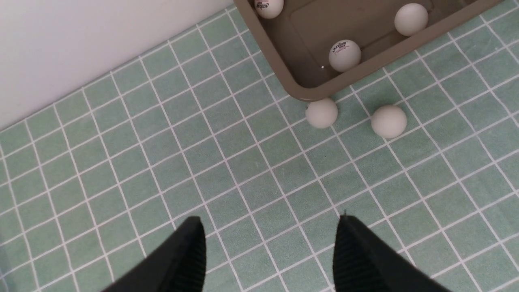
Q1. The straddled table tennis ball @ (388, 119) is how far from the camera?
A1. 16.9 inches

Q2. Looking at the picture, what's the actual width of the straddled table tennis ball @ (388, 119)?
A2. 1.6 inches

